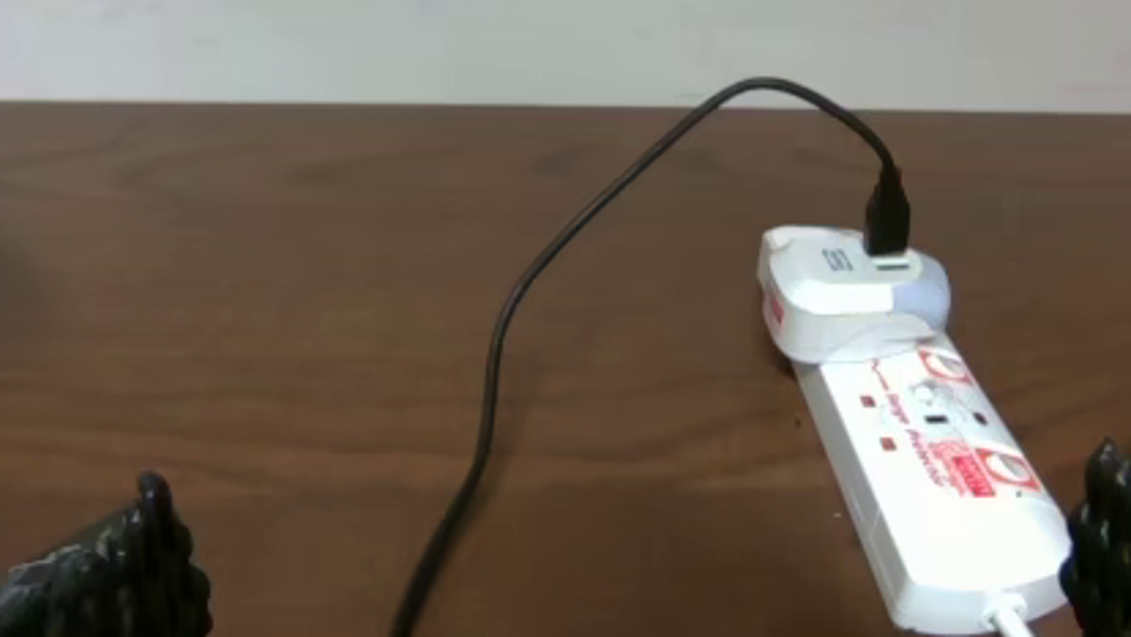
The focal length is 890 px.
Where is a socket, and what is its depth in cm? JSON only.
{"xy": [932, 471], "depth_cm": 29.6}
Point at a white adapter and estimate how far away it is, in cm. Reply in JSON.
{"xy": [842, 280], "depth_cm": 33.9}
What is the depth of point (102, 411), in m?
0.345
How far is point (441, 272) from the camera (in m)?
0.436
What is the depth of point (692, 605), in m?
0.280
